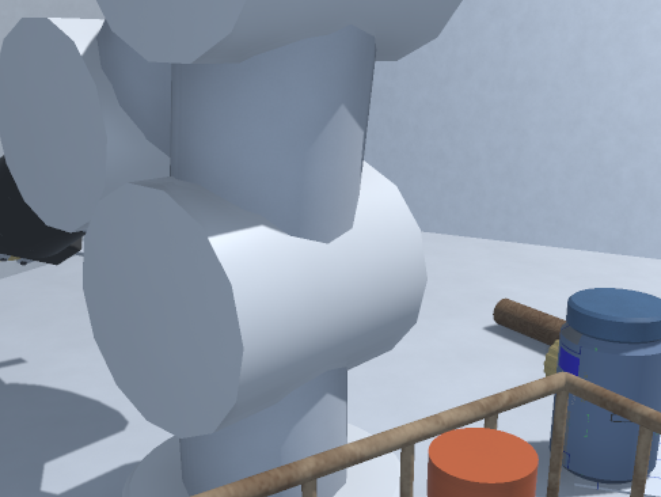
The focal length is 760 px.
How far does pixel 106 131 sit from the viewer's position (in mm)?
369

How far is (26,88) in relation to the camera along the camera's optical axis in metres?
0.41

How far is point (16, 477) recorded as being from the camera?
44.9 cm

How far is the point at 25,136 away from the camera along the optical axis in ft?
1.38

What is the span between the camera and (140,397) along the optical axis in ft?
1.11

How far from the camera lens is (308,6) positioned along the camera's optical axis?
268 mm

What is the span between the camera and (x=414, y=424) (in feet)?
0.99

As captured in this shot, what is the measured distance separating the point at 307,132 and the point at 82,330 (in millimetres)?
454

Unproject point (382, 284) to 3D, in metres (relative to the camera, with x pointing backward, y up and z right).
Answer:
(-0.342, -0.016, 0.023)

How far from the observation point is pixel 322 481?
13.93 inches

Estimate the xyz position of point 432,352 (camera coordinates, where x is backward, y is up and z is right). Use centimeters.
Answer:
(-62.8, -8.6, 8.5)
